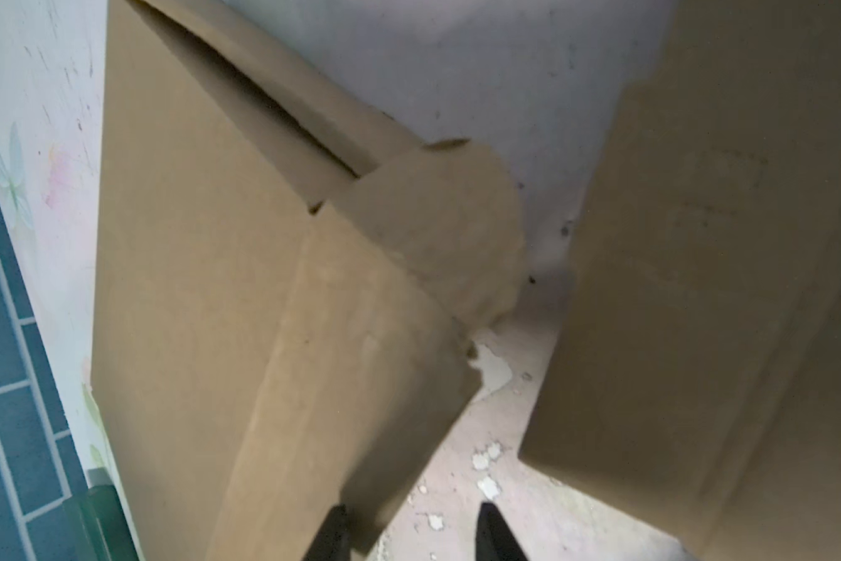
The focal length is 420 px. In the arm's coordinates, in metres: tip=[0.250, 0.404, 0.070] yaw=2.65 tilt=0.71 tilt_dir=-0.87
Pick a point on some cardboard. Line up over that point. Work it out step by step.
Cardboard: at (310, 255)
Spot straight below the gripper: (504, 424)
Offset right in the image ≈ -0.016 m
Offset up in the image ≈ 0.056 m
Image right, in the arm's axes = (cos(yaw), sin(yaw)) = (cos(2.65), sin(2.65)) = (-0.882, 0.472)
Image up, in the arm's axes = (-sin(yaw), cos(yaw)) = (-0.472, -0.882)
Move = offset right * image right + offset up * image up = -0.016 * (-0.882, 0.472) + 0.056 * (-0.472, -0.882) = (-0.012, -0.057) m
Target = tip + move = (0.250, 0.404) + (-0.012, -0.057) = (0.238, 0.347) m
Length of the move = sqrt((-0.012)^2 + (-0.057)^2) = 0.058 m
Lined up before the move (within 0.02 m)? 0.058 >= 0.02, so no
